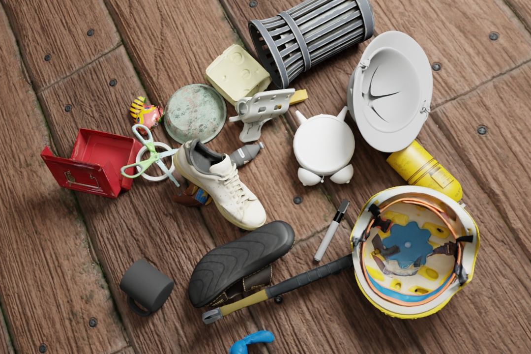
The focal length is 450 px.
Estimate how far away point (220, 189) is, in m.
0.896
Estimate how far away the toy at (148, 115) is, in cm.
107.5
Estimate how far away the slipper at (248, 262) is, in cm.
93.7
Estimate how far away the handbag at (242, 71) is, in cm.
102.4
